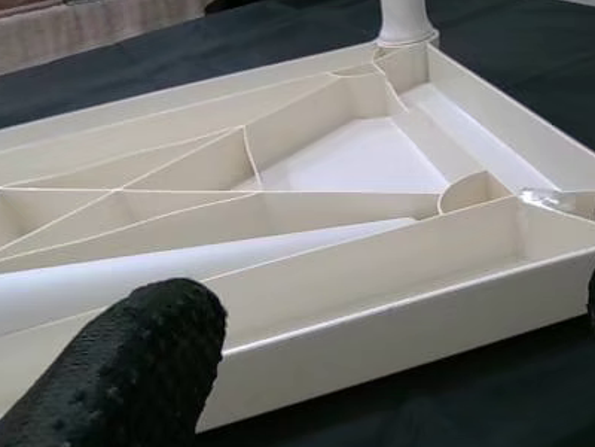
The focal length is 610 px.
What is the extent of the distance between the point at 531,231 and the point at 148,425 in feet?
0.68

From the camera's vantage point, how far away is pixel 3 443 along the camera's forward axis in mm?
63

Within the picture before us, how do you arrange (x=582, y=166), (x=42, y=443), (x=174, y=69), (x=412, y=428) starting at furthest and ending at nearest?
(x=174, y=69), (x=582, y=166), (x=412, y=428), (x=42, y=443)

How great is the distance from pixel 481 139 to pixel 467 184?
0.10 m

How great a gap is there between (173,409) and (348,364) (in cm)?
14.1

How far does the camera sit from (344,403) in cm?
22.2

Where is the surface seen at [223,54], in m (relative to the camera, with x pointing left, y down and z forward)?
(0.081, -0.189, 0.696)

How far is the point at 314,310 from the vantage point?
24.7 centimetres

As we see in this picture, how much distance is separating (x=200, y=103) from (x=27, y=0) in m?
0.97

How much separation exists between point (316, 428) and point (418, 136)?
229 mm

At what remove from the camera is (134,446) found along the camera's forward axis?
0.231 feet

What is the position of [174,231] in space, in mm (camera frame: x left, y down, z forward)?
(58, 4, 296)

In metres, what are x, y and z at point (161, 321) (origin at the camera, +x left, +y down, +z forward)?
(0.018, 0.013, 0.082)

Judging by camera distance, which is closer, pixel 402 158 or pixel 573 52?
pixel 402 158

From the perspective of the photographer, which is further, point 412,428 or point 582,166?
point 582,166

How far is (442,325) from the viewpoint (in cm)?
21.3

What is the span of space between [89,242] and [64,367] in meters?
0.23

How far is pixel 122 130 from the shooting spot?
17.75 inches

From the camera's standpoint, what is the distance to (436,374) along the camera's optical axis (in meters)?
0.22

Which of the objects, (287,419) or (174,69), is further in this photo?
(174,69)

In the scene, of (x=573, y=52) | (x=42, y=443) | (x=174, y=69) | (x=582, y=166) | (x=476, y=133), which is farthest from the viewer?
(x=174, y=69)

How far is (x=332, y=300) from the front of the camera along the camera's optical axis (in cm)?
24.7

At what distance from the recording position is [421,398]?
8.48 inches
